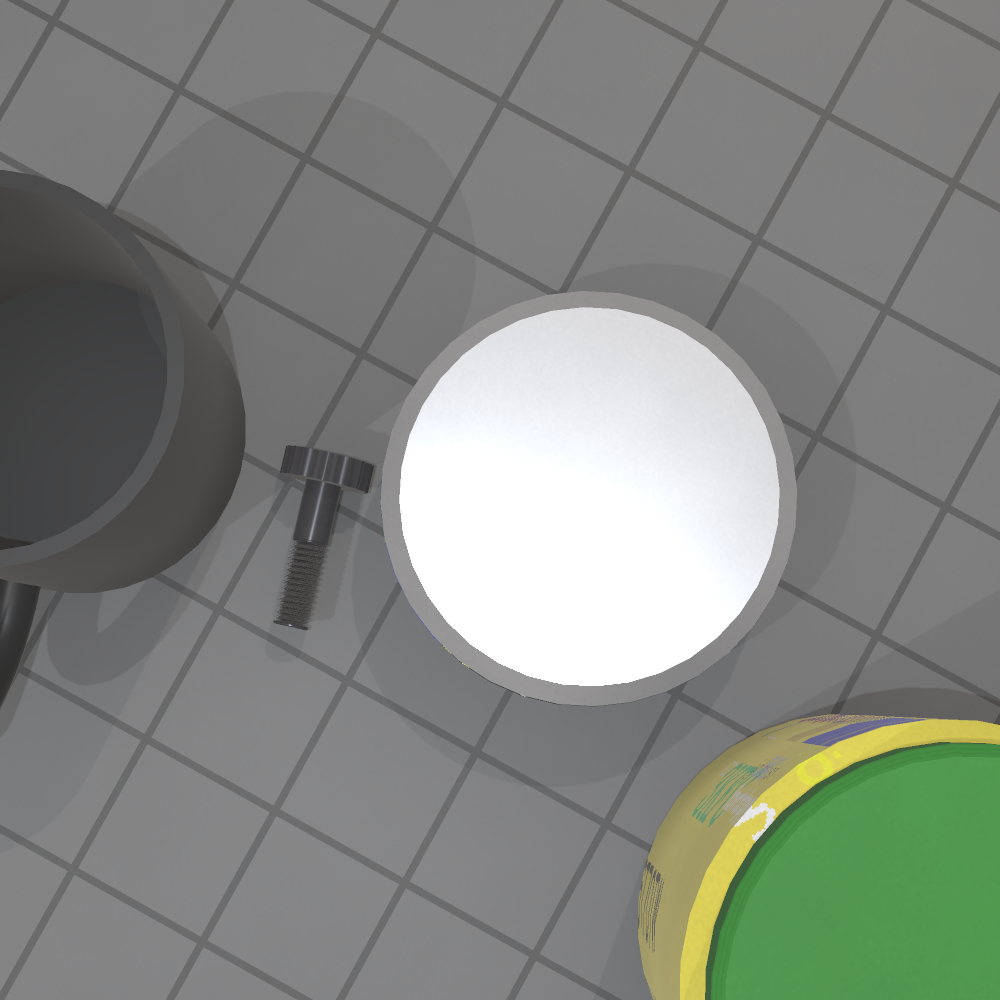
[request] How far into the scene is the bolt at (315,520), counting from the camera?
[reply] 51.9 centimeters
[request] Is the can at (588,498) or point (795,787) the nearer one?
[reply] point (795,787)
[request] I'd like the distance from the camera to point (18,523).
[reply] 52.9 centimeters
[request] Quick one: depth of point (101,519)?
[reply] 43.0 centimeters
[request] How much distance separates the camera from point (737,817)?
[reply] 40.2 centimeters
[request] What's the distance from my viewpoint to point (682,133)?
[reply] 53.9 centimeters
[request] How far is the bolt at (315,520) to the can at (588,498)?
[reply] 6.1 centimeters
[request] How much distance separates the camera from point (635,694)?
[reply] 49.7 centimeters
